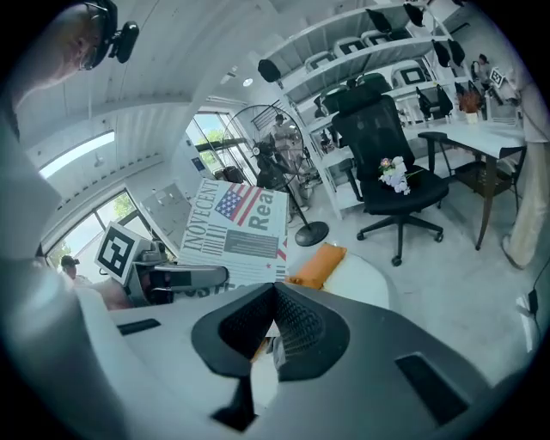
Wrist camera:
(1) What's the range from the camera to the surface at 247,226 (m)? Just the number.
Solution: 0.214
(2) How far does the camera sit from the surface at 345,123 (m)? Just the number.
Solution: 0.799
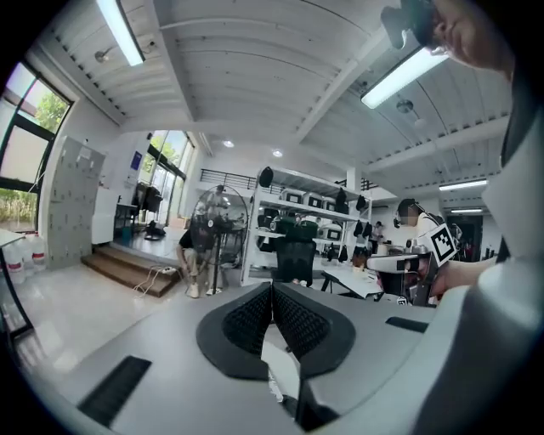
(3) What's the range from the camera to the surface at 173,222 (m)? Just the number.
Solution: 4.881
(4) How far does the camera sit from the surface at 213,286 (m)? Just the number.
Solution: 1.277
